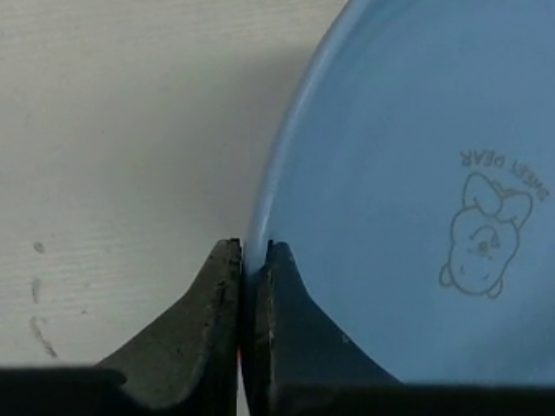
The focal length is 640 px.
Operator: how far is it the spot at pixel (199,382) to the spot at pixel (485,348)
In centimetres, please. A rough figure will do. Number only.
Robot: 15
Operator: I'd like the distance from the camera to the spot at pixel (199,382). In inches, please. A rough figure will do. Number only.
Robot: 3
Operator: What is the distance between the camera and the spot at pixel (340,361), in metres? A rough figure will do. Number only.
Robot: 0.08
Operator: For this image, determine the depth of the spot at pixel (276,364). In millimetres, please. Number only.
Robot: 80
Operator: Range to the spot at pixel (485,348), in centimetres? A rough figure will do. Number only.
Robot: 20
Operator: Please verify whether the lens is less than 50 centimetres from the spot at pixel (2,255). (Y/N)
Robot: Y
